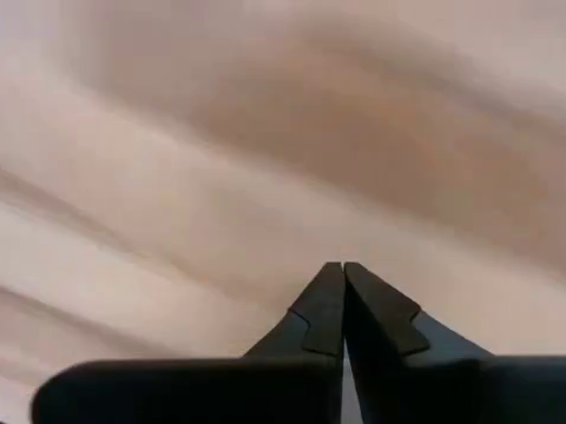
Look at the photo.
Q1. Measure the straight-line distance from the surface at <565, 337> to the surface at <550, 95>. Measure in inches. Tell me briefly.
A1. Taking depth into account, the surface at <565, 337> and the surface at <550, 95> are 3.2 inches apart.

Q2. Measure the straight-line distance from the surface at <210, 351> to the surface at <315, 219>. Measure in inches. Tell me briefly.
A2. Taking depth into account, the surface at <210, 351> and the surface at <315, 219> are 2.9 inches apart.

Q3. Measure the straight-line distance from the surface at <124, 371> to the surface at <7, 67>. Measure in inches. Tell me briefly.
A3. Taking depth into account, the surface at <124, 371> and the surface at <7, 67> are 4.5 inches apart.

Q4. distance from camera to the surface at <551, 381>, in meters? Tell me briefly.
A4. Seen from the camera, the surface at <551, 381> lies at a depth of 0.033 meters.

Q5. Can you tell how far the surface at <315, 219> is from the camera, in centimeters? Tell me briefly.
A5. In this image, the depth of the surface at <315, 219> is roughly 11.7 centimeters.

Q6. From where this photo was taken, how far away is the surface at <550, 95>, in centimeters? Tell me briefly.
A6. In this image, the depth of the surface at <550, 95> is roughly 8.9 centimeters.

